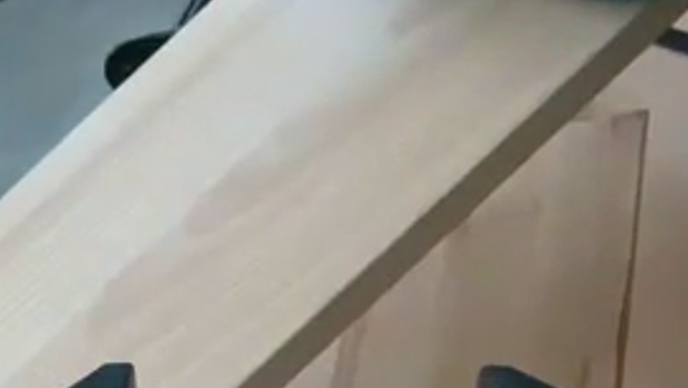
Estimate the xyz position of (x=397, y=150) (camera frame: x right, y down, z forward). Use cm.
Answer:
(1.5, -1.2, 25.1)

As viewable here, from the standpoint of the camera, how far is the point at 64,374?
0.262m

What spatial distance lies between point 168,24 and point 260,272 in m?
2.742

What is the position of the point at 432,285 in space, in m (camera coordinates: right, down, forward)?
(0.042, 0.045, 0.409)

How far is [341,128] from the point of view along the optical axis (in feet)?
0.893

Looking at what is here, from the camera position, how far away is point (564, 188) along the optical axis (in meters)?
0.409

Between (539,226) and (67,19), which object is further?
(67,19)

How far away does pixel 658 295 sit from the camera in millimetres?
350

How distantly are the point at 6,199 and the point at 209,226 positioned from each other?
0.141 meters

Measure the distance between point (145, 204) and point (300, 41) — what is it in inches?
3.35

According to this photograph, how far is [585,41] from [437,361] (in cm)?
18.3

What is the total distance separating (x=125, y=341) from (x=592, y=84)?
15.9 centimetres

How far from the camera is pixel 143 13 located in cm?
302.2

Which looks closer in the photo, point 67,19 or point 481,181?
point 481,181

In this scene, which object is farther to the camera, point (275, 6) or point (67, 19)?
point (67, 19)

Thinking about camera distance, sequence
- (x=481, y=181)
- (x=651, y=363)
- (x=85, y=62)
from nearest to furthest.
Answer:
(x=481, y=181) < (x=651, y=363) < (x=85, y=62)

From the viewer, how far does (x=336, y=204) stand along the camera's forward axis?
9.82 inches

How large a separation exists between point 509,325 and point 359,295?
16.5 cm

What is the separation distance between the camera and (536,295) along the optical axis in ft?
1.236

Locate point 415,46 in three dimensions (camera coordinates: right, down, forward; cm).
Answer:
(2.2, -4.8, 28.0)

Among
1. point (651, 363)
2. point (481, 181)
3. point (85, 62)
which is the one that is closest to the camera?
point (481, 181)

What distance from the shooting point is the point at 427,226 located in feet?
0.755

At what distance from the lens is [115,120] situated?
0.355 meters
